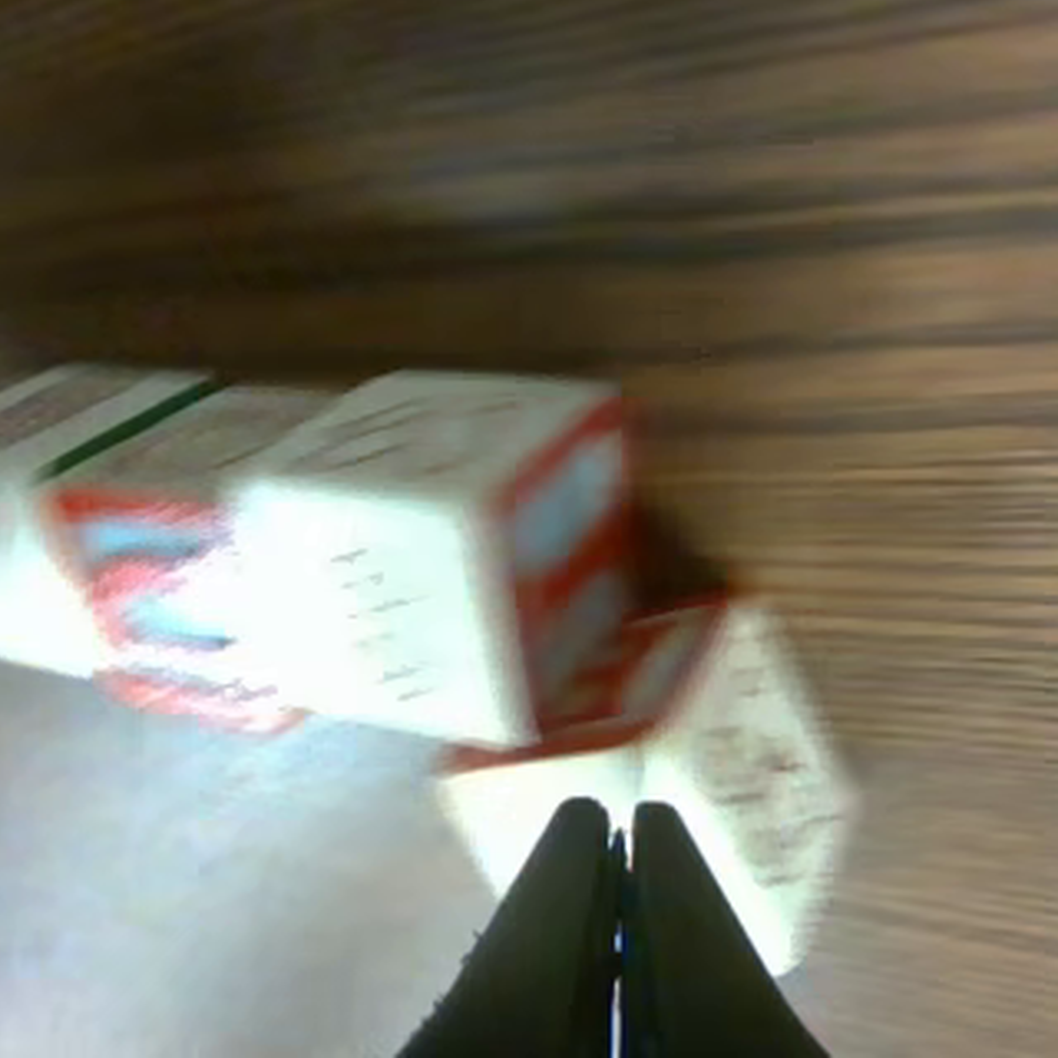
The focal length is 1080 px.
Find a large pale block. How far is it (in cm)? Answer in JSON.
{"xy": [434, 507], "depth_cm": 10.0}
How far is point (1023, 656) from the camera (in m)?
0.114
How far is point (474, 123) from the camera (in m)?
0.114
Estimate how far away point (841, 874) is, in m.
0.137
